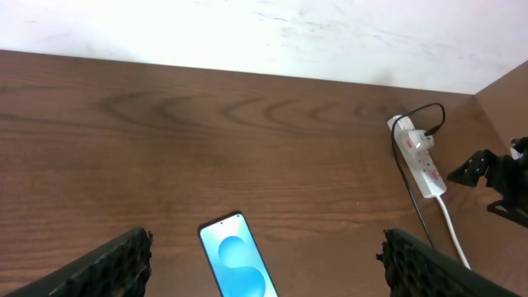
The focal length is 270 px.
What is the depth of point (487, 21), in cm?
60.1
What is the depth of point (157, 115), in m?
0.46
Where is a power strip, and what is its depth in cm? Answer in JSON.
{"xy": [418, 160], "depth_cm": 61.3}
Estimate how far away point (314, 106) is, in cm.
60.9
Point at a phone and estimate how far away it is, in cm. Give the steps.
Location: (237, 265)
Opposite edges: (212, 272), (259, 252)
Span in the image = √((259 − 212)² + (272 − 252)²) = 51 px
Physical span ≈ 7.3 cm
Distance = focal length × physical span ÷ span in the image = 270 × 7.3 ÷ 51 = 38.6 cm
